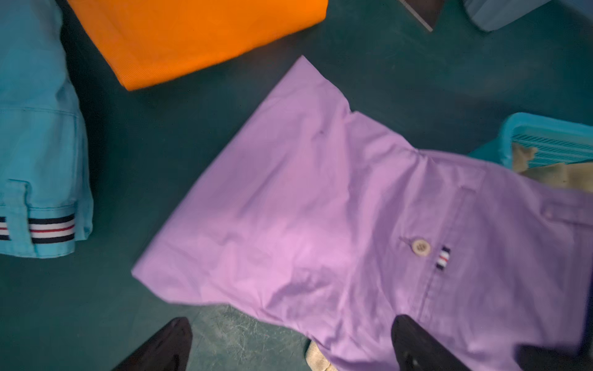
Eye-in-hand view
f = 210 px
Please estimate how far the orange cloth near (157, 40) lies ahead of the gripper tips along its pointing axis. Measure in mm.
165 millimetres
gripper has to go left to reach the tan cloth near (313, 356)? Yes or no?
No
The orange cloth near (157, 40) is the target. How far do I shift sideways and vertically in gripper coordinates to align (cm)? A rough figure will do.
12 centimetres left; 12 centimetres up
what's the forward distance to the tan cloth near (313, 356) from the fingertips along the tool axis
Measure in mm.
69 millimetres
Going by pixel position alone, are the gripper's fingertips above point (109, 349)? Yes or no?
Yes
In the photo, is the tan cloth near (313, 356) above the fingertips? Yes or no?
No
